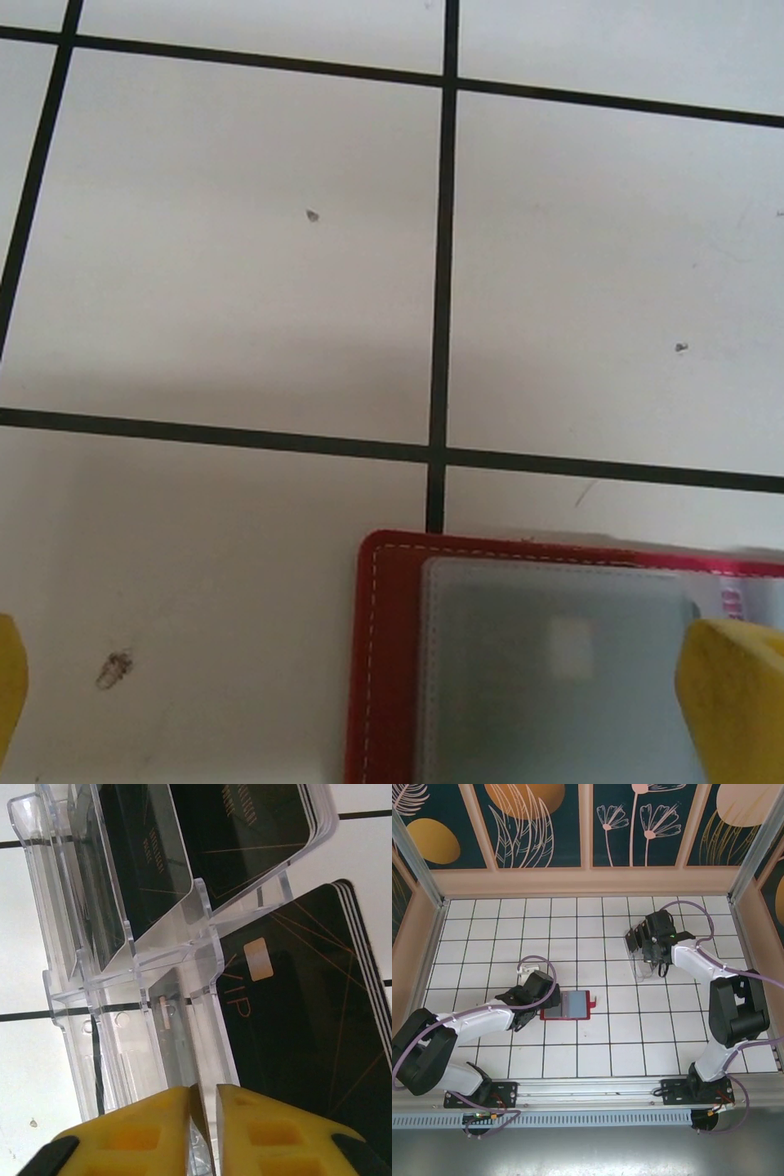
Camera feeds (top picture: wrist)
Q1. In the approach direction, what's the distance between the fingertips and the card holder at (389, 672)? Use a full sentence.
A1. The forward distance from the fingertips along the tool axis to the card holder at (389, 672) is 28 mm.

